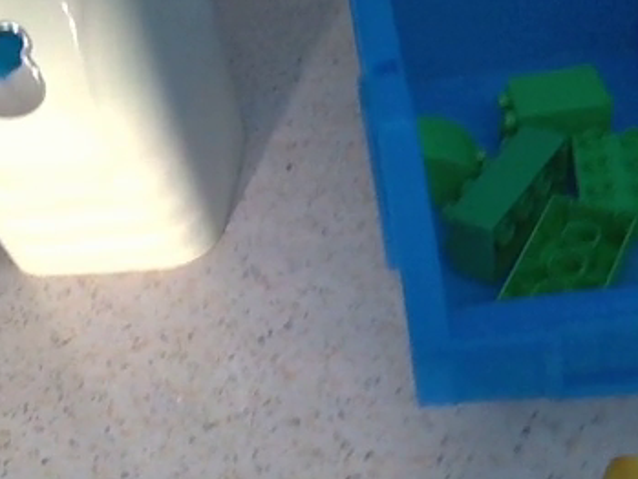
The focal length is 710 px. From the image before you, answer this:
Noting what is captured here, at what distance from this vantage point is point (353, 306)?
11.97 inches

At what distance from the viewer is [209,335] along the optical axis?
12.02 inches

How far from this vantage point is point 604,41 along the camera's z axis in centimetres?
39.2

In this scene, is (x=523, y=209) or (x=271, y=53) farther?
(x=271, y=53)

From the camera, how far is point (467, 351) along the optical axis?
0.215 m

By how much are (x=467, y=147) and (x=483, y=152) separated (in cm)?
1.7

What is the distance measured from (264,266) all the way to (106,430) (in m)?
0.102

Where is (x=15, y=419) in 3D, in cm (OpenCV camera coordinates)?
(-12.9, 7.7, 28.9)

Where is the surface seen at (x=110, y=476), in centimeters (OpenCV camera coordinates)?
(-7.9, 9.0, 26.2)

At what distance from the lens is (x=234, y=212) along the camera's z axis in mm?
364

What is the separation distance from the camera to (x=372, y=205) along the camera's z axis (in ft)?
1.141

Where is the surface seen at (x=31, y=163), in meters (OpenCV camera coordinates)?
(-0.127, -0.034, 0.302)

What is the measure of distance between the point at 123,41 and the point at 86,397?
14.7 centimetres

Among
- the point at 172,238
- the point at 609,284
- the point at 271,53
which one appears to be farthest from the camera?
the point at 271,53

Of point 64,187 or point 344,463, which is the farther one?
point 64,187

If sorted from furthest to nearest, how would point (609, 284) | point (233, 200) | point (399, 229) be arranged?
point (233, 200), point (609, 284), point (399, 229)

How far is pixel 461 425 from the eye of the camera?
0.256 m

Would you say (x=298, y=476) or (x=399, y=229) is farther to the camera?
(x=298, y=476)

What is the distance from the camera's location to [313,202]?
14.10 inches

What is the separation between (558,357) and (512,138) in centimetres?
12.2

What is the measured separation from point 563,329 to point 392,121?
7.6cm

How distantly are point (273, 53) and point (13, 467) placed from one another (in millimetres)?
314

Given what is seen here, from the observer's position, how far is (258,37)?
50.3cm
